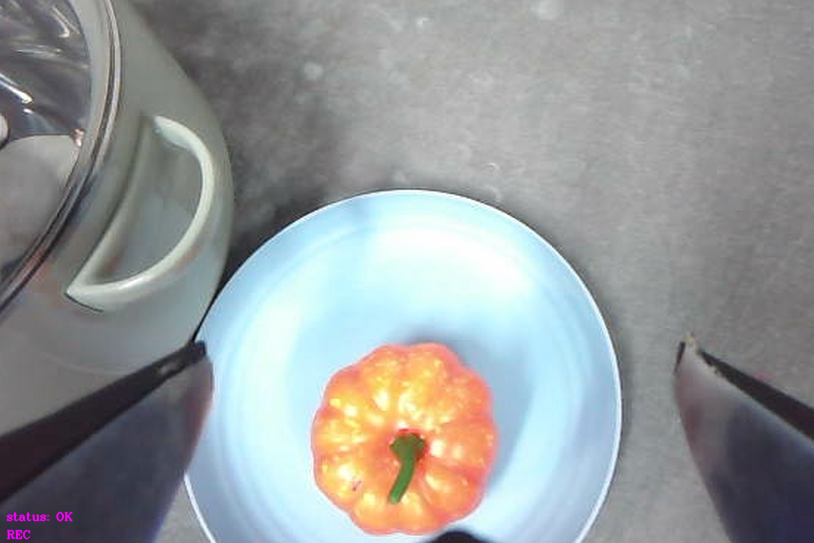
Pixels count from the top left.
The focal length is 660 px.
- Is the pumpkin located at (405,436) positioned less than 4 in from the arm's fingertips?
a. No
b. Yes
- a
